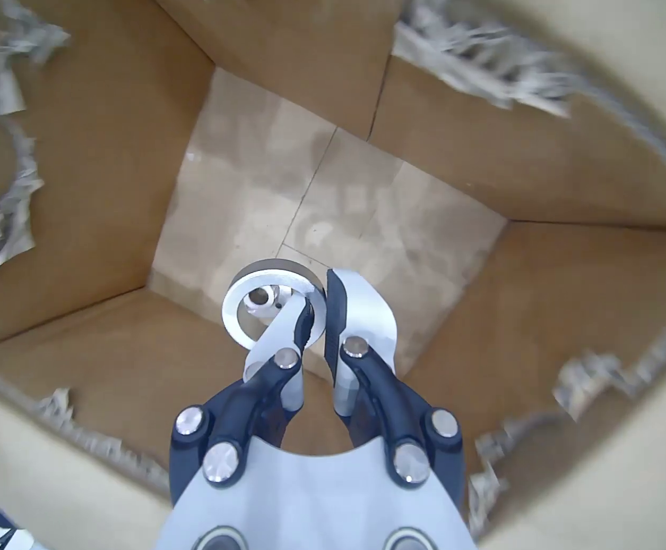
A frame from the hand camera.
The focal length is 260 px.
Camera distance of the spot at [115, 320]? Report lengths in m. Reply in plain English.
Looks like 0.214 meters.
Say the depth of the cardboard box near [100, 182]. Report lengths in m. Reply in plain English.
The cardboard box near [100, 182] sits about 0.168 meters away.
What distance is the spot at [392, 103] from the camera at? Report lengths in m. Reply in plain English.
0.134 meters from the camera.
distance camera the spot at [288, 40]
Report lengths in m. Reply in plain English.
The spot at [288, 40] sits about 0.122 meters away.
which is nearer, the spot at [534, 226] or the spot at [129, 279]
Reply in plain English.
The nearer one is the spot at [534, 226].
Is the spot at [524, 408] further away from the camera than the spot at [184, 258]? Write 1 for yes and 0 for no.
0
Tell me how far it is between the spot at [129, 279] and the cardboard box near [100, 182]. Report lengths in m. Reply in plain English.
The distance is about 0.110 meters.
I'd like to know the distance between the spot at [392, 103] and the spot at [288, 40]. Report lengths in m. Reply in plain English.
About 0.061 meters apart.
